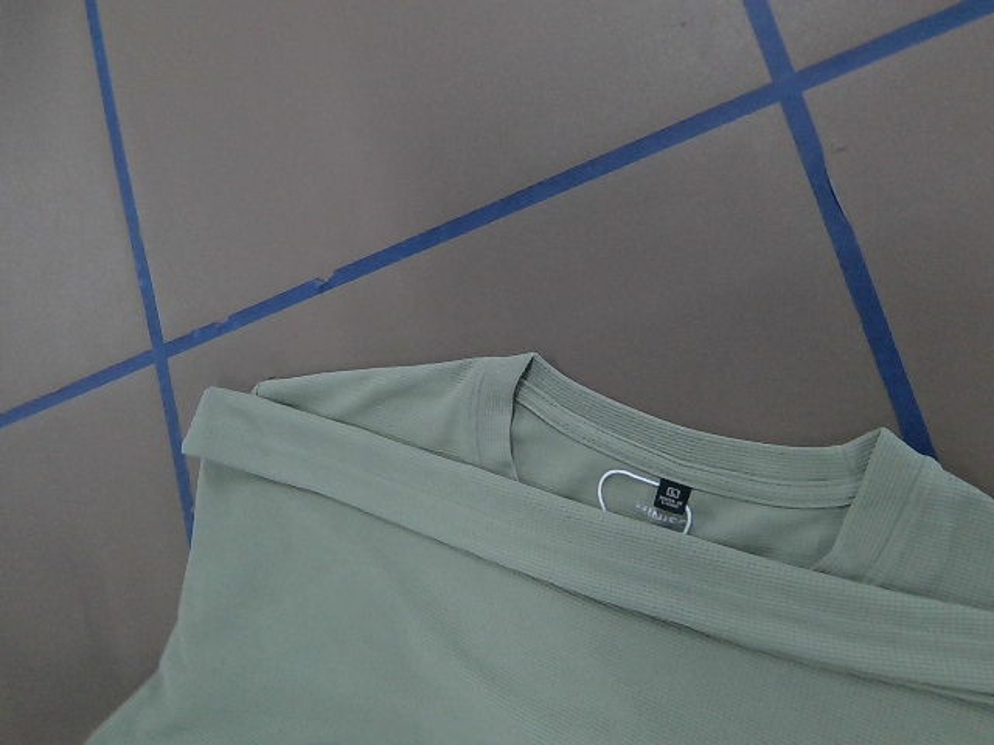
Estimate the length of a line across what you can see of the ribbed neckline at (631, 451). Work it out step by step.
Actual size ≈ 20.3 cm
Opposite edges: (477, 418), (912, 512)
Size in the image = √((912 − 477)² + (512 − 418)²) = 445 px
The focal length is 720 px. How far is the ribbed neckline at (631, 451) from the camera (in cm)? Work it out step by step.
Depth = focal length × actual size / size in the image = 720 × 20.3 / 445 = 32.8 cm
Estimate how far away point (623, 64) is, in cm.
36.5
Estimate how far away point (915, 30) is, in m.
0.318
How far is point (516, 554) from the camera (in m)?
0.362
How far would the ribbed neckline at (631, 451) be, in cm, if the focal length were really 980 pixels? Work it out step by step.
Depth = focal length × actual size / size in the image = 980 × 20.3 / 445 = 44.7 cm
